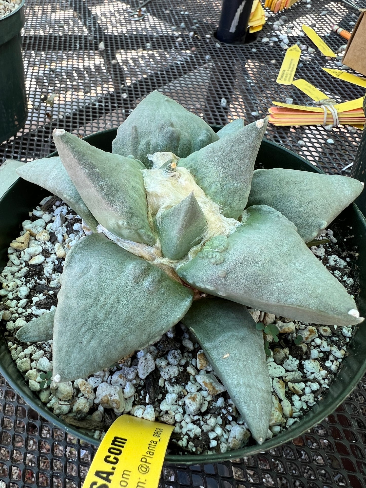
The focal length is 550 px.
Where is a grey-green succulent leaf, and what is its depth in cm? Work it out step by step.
Location: (235, 357)
Opposite edges: (208, 297), (265, 438)
Span in the image = sqrt((265 - 208)**2 + (438 - 297)**2) = 152 px
Physical span ~ 6.0 cm
Distance = focal length * physical span / span in the image = 550 * 6.0 / 152 = 21.7 cm
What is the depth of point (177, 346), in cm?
24.7
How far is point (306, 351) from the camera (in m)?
0.255
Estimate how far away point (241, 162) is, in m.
0.222
